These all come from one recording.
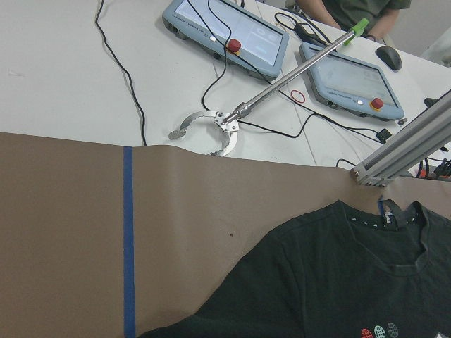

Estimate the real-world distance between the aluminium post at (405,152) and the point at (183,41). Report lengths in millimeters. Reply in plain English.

The distance is about 523 mm.

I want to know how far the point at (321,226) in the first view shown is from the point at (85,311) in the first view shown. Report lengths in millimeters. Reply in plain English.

It's about 308 mm.

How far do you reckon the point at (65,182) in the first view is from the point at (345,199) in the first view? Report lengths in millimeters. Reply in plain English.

Approximately 392 mm.

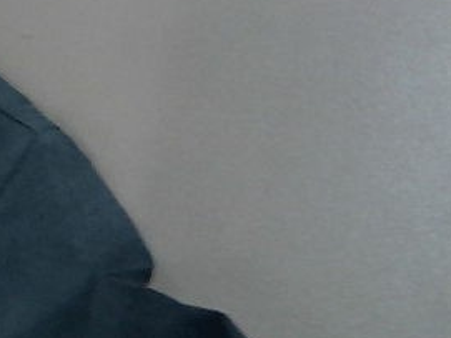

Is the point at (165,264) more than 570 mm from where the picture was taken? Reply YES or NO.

NO

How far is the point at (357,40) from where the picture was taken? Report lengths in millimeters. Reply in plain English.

That's 299 mm.

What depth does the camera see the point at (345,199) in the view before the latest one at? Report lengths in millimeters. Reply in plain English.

510 mm.

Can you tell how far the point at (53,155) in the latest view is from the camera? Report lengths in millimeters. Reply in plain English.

The point at (53,155) in the latest view sits about 293 mm away.

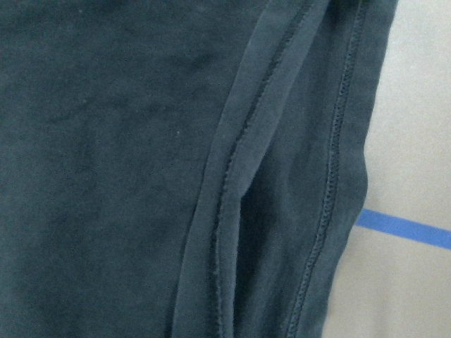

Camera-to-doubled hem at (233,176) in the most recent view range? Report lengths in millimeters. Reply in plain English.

About 158 mm.

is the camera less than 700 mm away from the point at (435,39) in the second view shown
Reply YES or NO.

YES

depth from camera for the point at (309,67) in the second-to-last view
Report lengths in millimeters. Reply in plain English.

Somewhere near 297 mm.

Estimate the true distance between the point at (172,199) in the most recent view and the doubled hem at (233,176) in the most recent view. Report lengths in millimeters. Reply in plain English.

I get 31 mm.

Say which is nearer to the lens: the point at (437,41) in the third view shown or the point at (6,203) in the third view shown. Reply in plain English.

the point at (6,203) in the third view shown

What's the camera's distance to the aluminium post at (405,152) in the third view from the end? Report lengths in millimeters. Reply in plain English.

Approximately 471 mm.

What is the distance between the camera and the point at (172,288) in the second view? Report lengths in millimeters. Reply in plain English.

Depth: 265 mm.

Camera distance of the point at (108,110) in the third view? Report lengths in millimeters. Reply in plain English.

156 mm, roughly.

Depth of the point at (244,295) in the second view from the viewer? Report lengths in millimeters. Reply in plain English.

261 mm from the camera.

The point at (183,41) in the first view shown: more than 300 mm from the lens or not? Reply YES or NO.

YES

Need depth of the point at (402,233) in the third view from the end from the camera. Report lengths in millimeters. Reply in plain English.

516 mm or so.

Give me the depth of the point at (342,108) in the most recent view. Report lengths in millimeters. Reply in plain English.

The point at (342,108) in the most recent view sits about 173 mm away.

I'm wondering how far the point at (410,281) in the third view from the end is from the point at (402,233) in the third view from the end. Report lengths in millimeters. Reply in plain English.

Approximately 81 mm.

